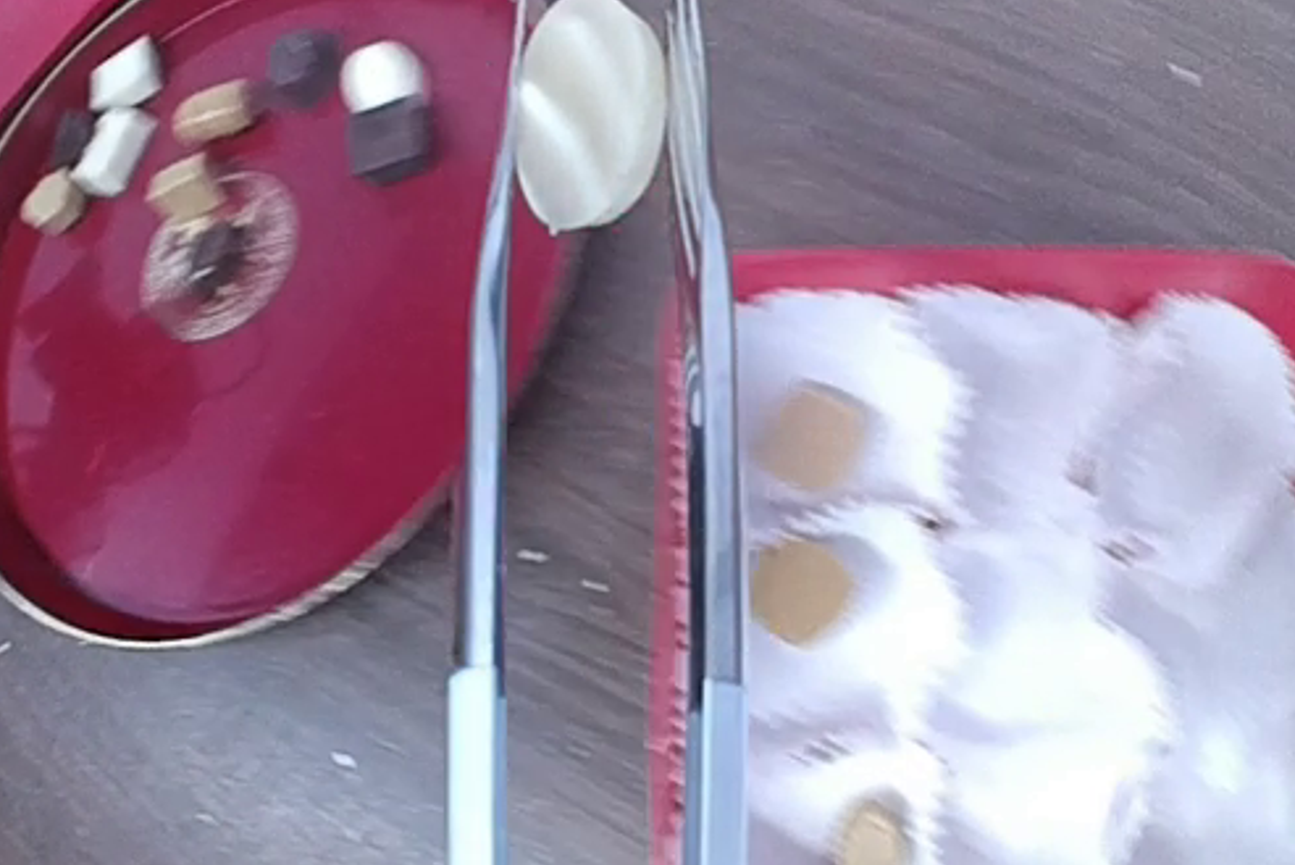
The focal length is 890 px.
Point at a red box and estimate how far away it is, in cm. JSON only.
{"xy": [1115, 282], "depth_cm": 20.6}
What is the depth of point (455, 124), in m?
0.305
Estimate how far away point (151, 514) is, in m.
0.301
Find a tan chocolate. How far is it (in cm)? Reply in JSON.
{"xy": [812, 440], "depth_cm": 24.5}
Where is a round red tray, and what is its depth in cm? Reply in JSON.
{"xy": [153, 487], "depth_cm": 30.3}
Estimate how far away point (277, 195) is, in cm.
31.7
